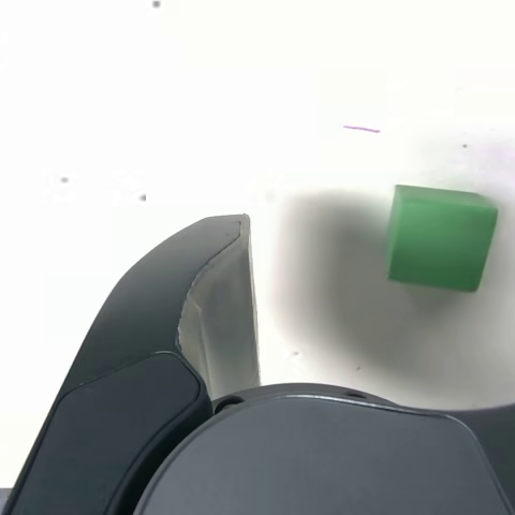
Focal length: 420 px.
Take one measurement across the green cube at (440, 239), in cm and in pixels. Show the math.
True span: about 4.8 cm
Endpoints: (434, 286), (447, 190)
Span in pixels = sqrt((447 - 434)^2 + (286 - 190)^2) = 97 px
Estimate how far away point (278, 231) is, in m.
0.25
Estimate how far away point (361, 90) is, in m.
0.21
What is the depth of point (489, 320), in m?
0.23
